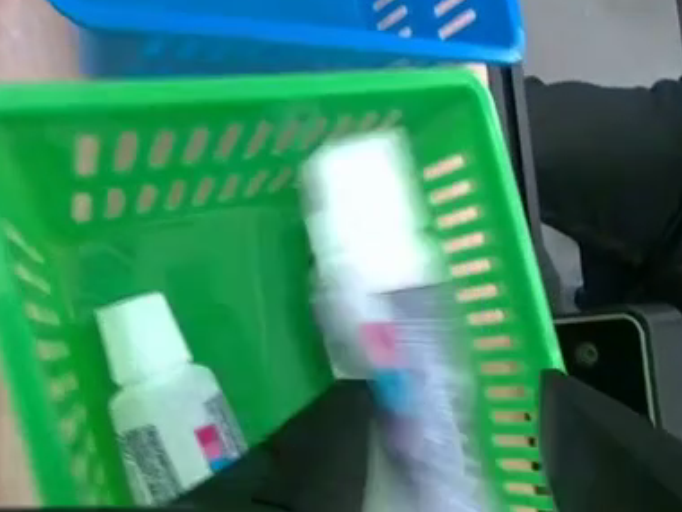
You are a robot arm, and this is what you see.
To line the gripper up with the green basket seen at column 18, row 300 in its own frame, it must move 1.0 inches up.
I need to move sideways to line up with the green basket seen at column 18, row 300, and the move is 2.6 inches to the left.
Along the camera's viewing axis, the green basket seen at column 18, row 300 is 3.3 inches out.
